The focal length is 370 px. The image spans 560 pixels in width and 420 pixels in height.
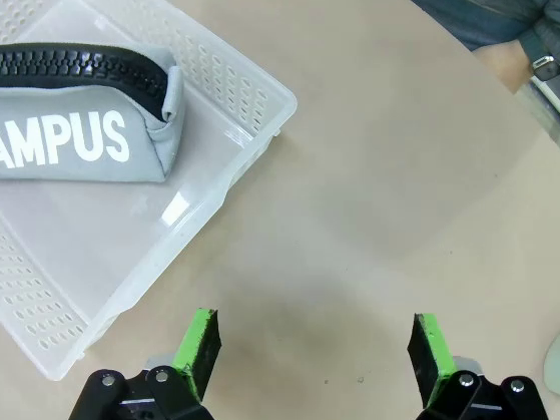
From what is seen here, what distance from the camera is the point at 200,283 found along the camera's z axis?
239 mm

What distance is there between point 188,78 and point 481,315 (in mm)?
279

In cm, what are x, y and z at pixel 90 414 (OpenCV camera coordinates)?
(-5.0, 5.4, 7.7)

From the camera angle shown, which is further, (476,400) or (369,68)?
(369,68)

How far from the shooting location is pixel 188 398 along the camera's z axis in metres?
0.09

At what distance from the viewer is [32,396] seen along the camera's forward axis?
0.23 m

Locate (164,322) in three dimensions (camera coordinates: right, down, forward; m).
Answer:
(-0.079, 0.077, 0.234)

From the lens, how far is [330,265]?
0.24 m

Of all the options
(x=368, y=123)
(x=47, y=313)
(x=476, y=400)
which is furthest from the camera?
(x=368, y=123)

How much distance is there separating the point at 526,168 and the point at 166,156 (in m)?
0.28

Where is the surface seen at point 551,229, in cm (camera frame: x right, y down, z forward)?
(22.2, 1.5, 24.2)

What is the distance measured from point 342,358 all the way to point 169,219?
6.03 inches

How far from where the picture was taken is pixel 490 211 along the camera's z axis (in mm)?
246

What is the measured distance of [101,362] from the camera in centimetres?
23.4

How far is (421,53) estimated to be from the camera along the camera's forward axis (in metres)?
0.27

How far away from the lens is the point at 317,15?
0.28 metres

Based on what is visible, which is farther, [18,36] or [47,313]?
[18,36]

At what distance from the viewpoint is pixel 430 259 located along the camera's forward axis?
0.24 meters

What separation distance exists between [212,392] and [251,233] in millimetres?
115

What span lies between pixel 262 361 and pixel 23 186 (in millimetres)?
241

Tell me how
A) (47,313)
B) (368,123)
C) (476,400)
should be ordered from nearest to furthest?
(476,400) < (47,313) < (368,123)

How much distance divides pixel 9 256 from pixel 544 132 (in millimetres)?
445
